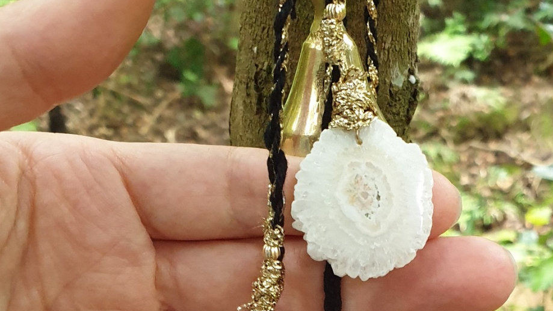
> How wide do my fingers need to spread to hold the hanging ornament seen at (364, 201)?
3.2 centimeters
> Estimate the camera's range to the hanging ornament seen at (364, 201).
18.6 centimeters
